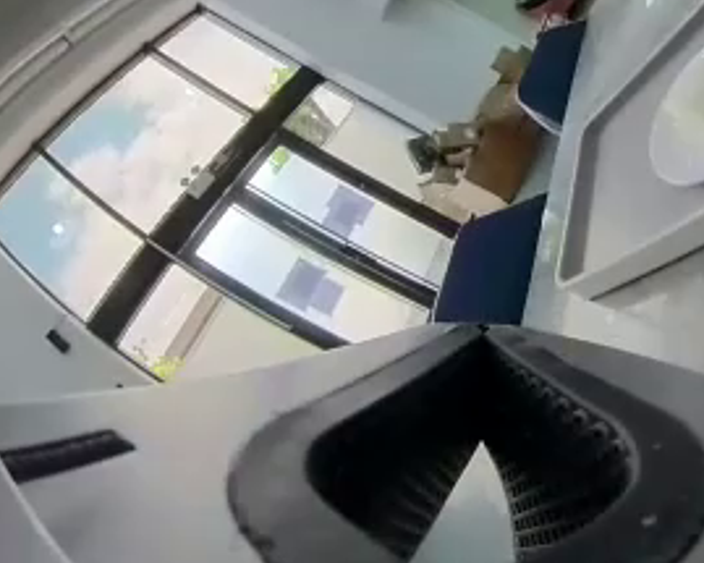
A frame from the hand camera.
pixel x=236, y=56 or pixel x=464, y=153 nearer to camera Pixel x=464, y=153.
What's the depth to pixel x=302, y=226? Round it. Approximately 4.0 m.
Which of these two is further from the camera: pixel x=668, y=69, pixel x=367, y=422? Pixel x=668, y=69.
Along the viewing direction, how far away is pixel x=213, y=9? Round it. Approximately 4.4 m.
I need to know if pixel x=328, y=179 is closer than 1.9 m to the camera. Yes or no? No.
